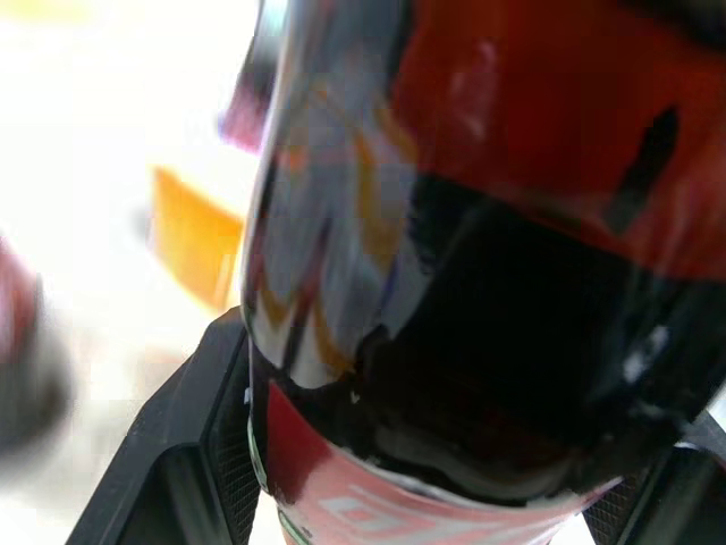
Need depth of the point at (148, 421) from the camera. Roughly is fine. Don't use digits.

Six centimetres.

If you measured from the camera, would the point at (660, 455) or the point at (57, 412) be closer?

The point at (660, 455).

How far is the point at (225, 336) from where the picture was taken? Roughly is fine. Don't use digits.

Seven centimetres.

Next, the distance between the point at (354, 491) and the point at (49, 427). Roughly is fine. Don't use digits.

Eighteen centimetres.

